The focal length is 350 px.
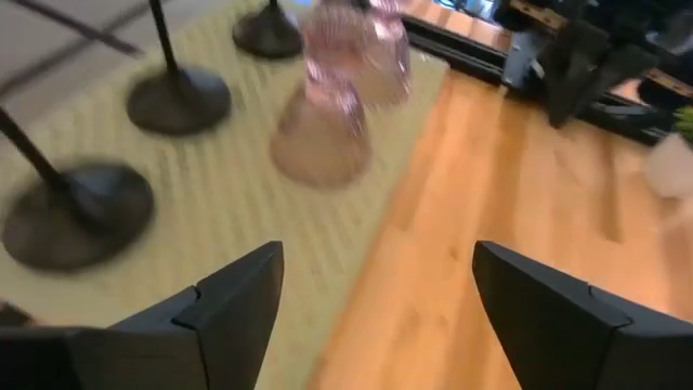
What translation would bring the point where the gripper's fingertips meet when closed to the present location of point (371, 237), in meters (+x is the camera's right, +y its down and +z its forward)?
(0.004, 0.004, 0.103)

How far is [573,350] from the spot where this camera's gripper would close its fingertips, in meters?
0.06

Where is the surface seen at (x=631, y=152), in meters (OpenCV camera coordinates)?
(0.425, -0.071, 0.521)

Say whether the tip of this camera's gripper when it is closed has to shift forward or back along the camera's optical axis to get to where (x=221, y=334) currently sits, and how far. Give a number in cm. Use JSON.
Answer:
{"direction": "back", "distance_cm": 4.2}

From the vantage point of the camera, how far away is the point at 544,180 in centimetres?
46.0

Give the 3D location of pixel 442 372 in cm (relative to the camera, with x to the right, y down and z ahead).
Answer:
(8.2, 15.2, 30.6)

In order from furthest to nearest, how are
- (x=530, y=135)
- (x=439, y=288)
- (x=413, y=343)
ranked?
(x=530, y=135), (x=439, y=288), (x=413, y=343)

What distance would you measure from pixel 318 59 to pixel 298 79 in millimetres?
109

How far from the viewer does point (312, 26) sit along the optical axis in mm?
167

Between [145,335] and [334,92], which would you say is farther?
[334,92]

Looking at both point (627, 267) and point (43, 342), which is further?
point (627, 267)

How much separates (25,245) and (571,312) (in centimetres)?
22.5

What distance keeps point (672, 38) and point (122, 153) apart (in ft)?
1.36

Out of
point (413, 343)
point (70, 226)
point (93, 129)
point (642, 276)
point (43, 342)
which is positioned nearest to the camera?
point (43, 342)

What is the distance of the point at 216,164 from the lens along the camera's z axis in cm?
22.6

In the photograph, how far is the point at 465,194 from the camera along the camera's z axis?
1.392 ft

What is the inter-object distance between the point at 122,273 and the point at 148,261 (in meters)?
0.01

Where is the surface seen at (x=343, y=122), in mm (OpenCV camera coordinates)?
(-3, -46, 213)

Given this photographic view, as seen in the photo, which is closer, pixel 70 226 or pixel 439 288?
pixel 70 226

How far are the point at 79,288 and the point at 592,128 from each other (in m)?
0.65

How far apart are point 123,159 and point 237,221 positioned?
8.2 centimetres

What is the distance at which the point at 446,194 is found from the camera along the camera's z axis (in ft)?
1.38

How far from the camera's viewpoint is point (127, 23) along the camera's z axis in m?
1.77

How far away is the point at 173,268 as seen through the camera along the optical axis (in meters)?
0.19

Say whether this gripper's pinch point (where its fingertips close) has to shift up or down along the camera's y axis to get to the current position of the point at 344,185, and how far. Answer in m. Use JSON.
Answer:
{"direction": "up", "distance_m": 0.028}

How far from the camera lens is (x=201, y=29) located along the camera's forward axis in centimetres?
29.6

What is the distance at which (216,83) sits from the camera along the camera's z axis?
0.792 feet
